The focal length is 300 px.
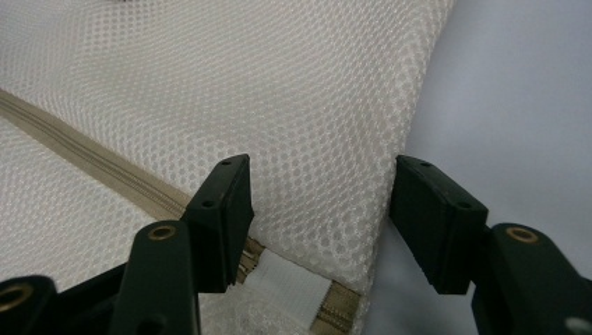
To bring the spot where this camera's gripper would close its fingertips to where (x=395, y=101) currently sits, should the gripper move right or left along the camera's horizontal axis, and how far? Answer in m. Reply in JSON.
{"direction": "right", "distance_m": 0.023}

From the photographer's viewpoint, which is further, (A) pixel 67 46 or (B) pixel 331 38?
(A) pixel 67 46

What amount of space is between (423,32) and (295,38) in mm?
57

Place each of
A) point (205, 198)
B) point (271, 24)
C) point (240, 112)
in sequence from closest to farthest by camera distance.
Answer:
point (205, 198) → point (240, 112) → point (271, 24)

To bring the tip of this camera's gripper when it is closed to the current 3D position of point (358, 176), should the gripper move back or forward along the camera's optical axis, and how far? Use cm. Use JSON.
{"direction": "back", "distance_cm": 2.0}

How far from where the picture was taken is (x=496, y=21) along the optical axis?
0.449 ft

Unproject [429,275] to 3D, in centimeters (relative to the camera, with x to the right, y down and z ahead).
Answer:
(3.3, 2.7, 7.4)

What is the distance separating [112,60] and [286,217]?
140 millimetres

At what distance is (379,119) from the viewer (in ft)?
0.321

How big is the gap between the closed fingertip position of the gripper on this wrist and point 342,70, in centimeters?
4.7

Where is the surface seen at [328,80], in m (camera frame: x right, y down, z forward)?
(0.013, -0.035, 0.121)

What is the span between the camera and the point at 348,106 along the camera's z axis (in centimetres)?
10.9

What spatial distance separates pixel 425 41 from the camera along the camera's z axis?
0.345 feet

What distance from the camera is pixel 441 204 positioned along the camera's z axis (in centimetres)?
7.0

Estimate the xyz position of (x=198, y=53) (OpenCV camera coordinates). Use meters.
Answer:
(-0.049, -0.057, 0.152)

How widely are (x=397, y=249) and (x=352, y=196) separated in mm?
20

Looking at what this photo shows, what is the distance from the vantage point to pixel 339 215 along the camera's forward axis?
0.088 metres

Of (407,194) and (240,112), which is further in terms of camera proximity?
(240,112)

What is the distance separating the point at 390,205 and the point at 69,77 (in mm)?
179

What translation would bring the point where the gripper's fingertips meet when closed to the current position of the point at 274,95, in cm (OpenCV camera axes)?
(-1.7, -3.6, 1.2)

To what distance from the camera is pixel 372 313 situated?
0.090m

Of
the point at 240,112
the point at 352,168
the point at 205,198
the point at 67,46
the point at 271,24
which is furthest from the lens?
the point at 67,46

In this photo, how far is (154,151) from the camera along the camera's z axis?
117mm

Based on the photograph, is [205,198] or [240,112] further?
[240,112]

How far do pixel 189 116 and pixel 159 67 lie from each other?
0.156ft

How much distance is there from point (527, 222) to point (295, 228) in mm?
79

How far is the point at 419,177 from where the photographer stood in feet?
0.259
